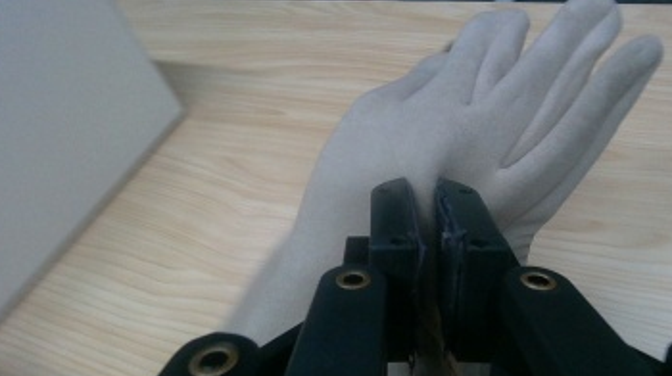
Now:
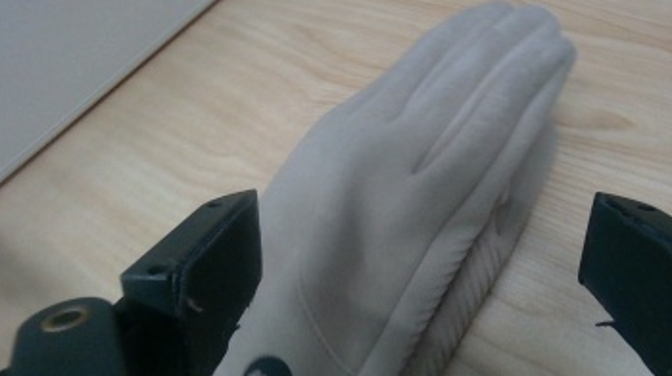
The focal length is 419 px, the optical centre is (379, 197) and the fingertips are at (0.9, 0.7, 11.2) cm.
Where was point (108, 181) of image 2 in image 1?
[88, 305]
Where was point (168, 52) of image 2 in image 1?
[121, 191]
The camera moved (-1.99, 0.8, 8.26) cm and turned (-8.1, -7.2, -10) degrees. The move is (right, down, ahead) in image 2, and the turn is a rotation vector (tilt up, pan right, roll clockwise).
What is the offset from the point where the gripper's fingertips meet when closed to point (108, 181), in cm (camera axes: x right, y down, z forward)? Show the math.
In image 1: (88, 305)
Lens distortion: small
With the camera's turn undone = (88, 305) rotated by (8.1, 7.2, 10) degrees = (156, 196)
Shift in x = 156 − 108 = 48 px
Pixels from centre = 156 − 379 = -223 px
Depth = (focal length × move right − pixels from centre × move ahead) / shift = (419 × (-1.99) − (-223) × 8.26) / 48 = (-833.81 − (-1841.98)) / 48 = 1008.17 / 48 = 21.0 cm
Right of the camera = (x − centre x) × depth / focal length = (108 − 379) × 21.0 / 419 = -13.6 cm
Down from the camera = (y − centre y) × depth / focal length = (181 − 197) × 21.0 / 419 = -0.8 cm
From the fingertips = (right, down, depth) − fingertips = (-13.6, -0.8, 21.0) − (0.9, 0.7, 11.2) = (-14.5, -1.5, 9.8) cm
Between the fingers? no
